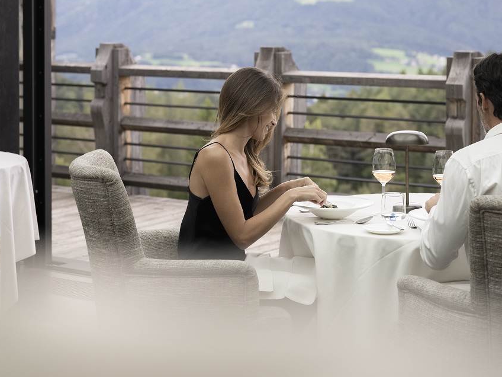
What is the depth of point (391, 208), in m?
4.157
